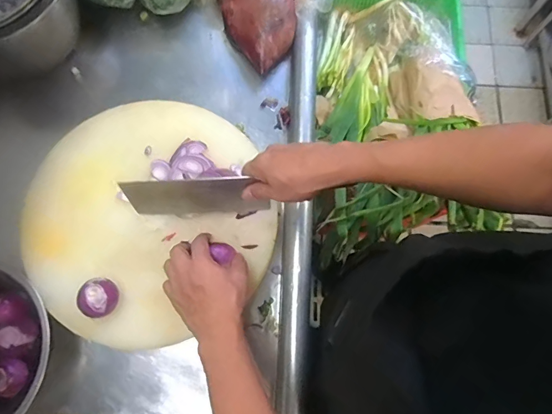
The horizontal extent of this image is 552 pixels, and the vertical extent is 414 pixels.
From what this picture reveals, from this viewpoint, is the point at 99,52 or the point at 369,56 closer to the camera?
the point at 99,52

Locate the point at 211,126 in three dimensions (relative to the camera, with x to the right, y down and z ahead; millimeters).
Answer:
(-100, -124, 600)

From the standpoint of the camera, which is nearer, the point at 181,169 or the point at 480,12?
the point at 181,169

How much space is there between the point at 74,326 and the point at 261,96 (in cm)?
46.9

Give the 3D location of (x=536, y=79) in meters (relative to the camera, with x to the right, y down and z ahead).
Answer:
(1.041, -0.510, 1.547)

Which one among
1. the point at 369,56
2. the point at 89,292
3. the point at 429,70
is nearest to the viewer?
the point at 89,292

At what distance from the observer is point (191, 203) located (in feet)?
1.806

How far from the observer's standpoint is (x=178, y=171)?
565 millimetres

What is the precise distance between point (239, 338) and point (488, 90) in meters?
1.572

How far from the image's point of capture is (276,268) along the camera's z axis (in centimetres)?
64.0

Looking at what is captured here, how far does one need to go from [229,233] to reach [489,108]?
141.5 centimetres

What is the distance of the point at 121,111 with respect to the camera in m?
0.607

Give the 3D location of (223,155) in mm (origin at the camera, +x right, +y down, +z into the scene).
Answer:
(-80, -78, 593)

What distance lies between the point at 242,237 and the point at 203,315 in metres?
0.144

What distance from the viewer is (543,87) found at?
152.9cm

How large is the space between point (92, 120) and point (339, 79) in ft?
1.884

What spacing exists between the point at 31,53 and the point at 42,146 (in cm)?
18.5

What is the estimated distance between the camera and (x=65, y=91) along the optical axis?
75.5 cm

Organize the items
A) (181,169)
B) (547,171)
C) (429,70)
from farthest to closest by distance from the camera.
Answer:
(429,70) > (181,169) > (547,171)

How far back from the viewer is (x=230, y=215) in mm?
574

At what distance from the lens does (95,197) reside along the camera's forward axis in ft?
1.916

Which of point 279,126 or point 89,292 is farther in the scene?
point 279,126

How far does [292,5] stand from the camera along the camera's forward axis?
27.09 inches
